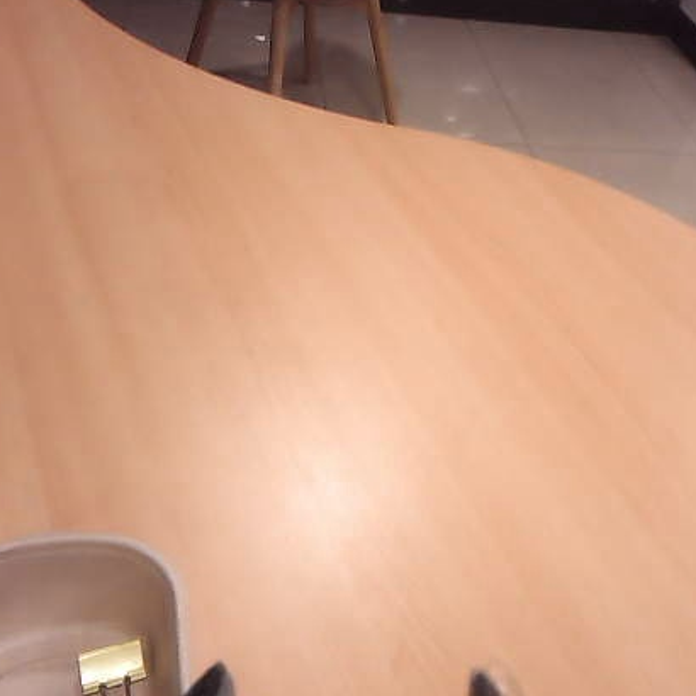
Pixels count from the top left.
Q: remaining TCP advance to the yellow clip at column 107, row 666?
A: Roughly 155 mm.
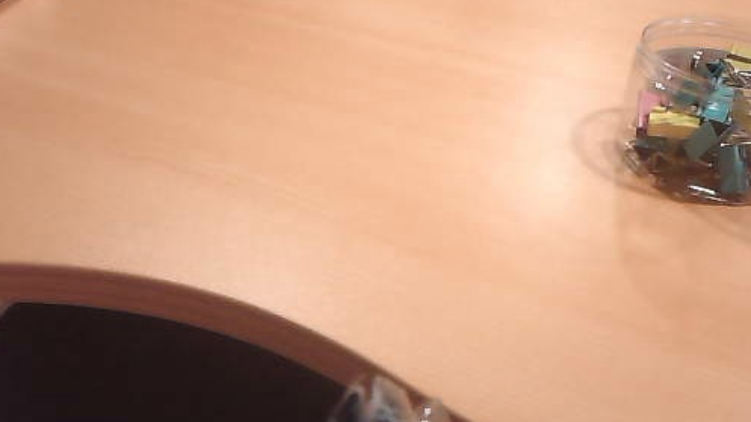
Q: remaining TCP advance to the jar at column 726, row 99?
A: Roughly 249 mm.
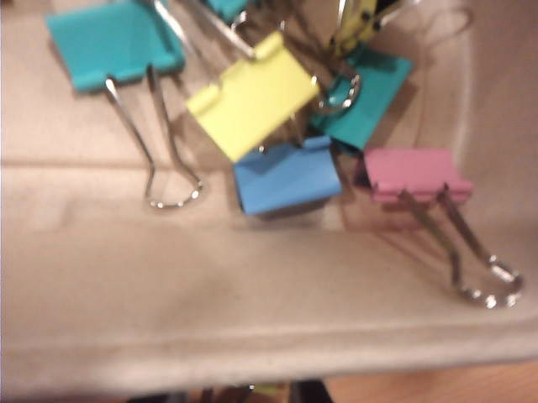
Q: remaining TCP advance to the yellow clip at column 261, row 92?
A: Roughly 19 mm.
